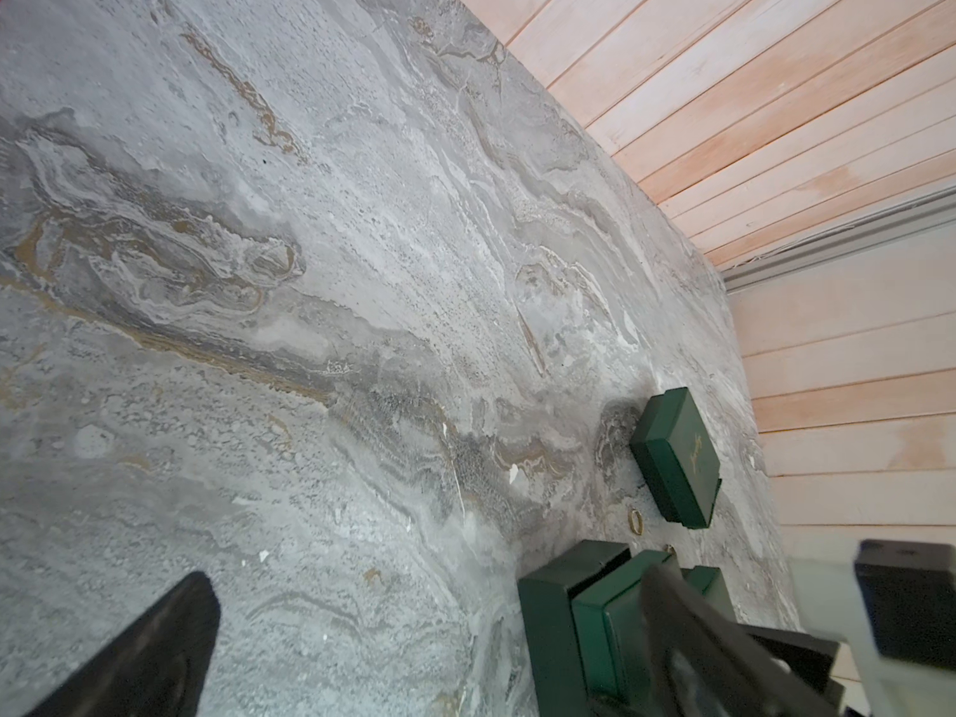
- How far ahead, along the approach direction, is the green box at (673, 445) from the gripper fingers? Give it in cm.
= 21.5
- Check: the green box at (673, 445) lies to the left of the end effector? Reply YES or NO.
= NO
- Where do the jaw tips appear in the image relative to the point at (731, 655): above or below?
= above
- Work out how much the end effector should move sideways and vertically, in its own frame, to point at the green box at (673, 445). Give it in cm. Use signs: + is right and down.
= [20.2, 13.9]
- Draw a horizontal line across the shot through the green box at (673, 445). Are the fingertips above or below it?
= below
